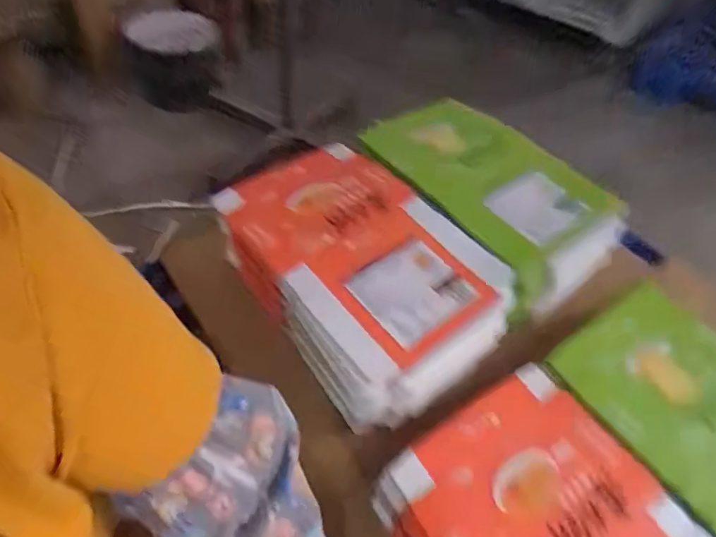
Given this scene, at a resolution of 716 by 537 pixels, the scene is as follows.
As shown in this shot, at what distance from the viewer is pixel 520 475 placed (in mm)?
591

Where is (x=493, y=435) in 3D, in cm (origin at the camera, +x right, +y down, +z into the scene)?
(18.8, 23.1, 62.0)

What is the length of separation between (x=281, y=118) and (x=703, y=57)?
45.46 inches

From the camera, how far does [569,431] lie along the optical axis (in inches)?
24.52

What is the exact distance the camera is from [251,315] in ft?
2.596

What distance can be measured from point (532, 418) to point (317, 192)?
52.1cm

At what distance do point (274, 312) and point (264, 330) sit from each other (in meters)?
0.039

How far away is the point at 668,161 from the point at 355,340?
3.998 feet

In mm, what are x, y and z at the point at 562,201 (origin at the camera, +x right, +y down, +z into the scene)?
(366, -120, 803)

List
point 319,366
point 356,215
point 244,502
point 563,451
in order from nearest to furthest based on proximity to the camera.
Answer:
point 244,502 < point 563,451 < point 319,366 < point 356,215

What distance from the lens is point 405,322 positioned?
2.171ft

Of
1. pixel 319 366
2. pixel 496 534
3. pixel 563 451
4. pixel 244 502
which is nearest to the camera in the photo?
pixel 244 502

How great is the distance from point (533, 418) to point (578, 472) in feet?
0.274

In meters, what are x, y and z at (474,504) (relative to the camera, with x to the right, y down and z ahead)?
(0.149, 0.301, 0.570)

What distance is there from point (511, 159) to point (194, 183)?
0.821 m

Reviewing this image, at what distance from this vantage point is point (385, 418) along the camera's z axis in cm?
71.8

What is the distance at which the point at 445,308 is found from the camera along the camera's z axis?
677 mm

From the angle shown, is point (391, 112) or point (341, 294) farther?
point (391, 112)

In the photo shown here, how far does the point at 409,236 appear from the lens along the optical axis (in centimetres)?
75.8

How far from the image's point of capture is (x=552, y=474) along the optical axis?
589mm

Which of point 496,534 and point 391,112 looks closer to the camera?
point 496,534

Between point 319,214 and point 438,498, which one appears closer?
point 438,498

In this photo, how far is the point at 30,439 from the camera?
17.0 centimetres
